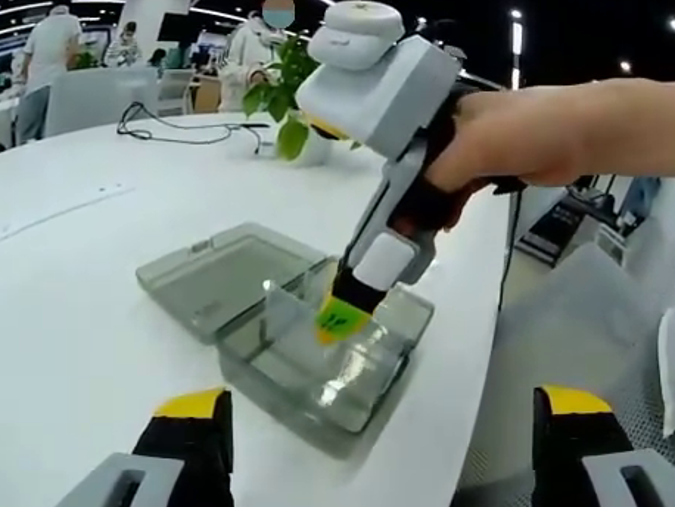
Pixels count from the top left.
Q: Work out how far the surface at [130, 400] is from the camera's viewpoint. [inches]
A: 7
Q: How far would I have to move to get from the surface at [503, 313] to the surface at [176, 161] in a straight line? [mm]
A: 672
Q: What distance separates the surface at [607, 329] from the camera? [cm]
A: 19
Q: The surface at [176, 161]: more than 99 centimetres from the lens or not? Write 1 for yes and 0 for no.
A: 0
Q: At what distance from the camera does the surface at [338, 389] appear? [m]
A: 0.23
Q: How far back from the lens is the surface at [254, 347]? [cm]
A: 24
